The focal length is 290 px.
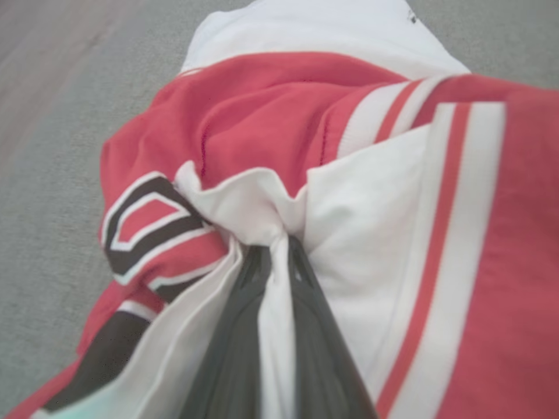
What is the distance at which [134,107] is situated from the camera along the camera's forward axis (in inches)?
29.47

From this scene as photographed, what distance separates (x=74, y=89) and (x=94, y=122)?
0.158 meters

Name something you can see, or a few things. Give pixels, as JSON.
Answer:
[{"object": "garment", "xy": [368, 192]}]

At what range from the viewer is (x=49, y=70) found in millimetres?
824

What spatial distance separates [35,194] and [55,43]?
54.5cm

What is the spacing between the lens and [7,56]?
2.861 feet

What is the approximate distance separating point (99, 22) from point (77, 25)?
0.077 m

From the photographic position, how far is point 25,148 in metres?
0.715

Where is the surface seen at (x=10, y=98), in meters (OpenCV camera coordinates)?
(-0.783, -0.327, 0.799)

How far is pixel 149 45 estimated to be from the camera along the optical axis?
84.0 cm

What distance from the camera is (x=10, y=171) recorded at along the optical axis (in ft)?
2.251

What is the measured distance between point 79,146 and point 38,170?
111 millimetres

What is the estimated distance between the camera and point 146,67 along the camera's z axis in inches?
31.64

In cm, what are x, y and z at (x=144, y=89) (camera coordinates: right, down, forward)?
(-36.3, -32.3, 77.1)

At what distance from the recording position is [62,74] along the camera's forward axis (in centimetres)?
81.8
